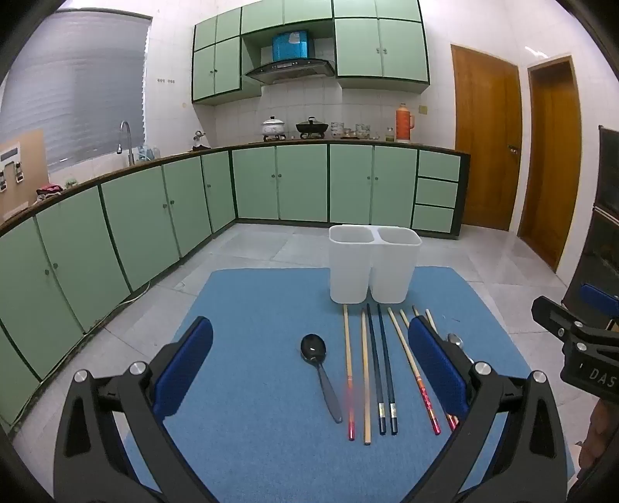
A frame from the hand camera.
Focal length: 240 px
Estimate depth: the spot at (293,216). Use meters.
Close to 2.208 m.
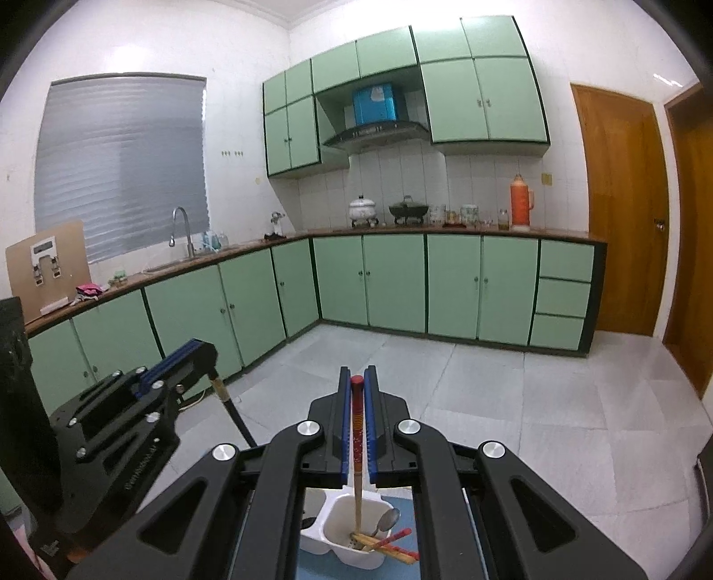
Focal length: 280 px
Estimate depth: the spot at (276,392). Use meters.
Close to 1.490 m.
